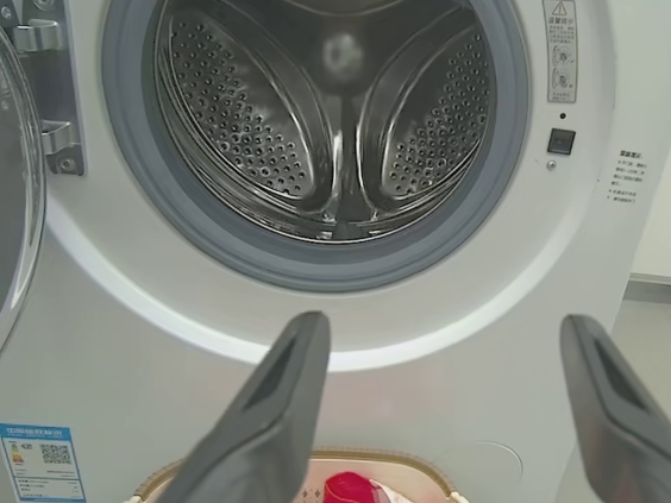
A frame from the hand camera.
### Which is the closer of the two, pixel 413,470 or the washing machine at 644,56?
the washing machine at 644,56

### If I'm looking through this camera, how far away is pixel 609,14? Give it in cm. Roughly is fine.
approx. 39 centimetres

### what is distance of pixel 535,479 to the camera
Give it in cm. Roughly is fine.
approx. 62 centimetres

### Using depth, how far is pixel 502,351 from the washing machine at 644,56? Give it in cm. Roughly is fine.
approx. 28 centimetres

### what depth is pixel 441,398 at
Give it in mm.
approx. 558 millimetres

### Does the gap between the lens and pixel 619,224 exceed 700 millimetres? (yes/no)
no

